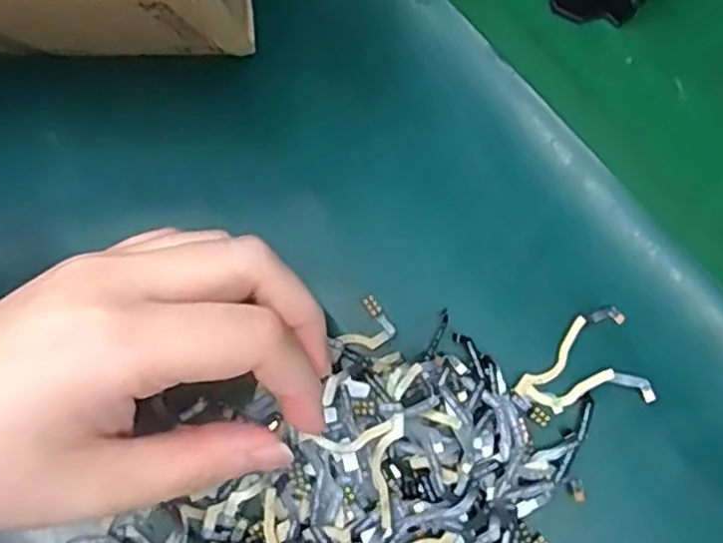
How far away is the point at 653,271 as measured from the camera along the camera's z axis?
0.259m

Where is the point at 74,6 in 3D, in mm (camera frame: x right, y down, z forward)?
(-81, -75, 201)

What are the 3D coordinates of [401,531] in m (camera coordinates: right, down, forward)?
(0.013, 0.087, 0.234)

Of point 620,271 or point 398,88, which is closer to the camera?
point 620,271

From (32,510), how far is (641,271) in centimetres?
21.6

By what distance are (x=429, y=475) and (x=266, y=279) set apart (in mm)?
90

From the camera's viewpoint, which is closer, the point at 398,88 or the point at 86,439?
the point at 86,439

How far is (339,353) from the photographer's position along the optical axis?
25.7cm

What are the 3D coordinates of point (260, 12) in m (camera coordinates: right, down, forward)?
(-0.041, -0.107, 0.290)

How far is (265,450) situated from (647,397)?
136mm

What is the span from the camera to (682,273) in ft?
0.850

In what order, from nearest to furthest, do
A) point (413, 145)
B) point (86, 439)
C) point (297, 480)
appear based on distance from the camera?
point (86, 439) → point (297, 480) → point (413, 145)

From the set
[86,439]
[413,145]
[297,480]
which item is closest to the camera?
[86,439]

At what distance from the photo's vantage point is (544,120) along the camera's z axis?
0.272 meters

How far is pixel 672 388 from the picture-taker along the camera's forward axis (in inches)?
9.91

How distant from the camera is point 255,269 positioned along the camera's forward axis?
0.692 feet

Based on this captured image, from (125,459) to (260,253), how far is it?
0.228 feet

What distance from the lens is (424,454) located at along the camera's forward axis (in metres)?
0.242

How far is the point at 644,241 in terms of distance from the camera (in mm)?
261

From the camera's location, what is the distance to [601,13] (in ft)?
0.980

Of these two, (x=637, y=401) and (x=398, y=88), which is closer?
(x=637, y=401)

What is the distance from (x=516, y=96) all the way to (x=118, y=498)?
20.1 cm
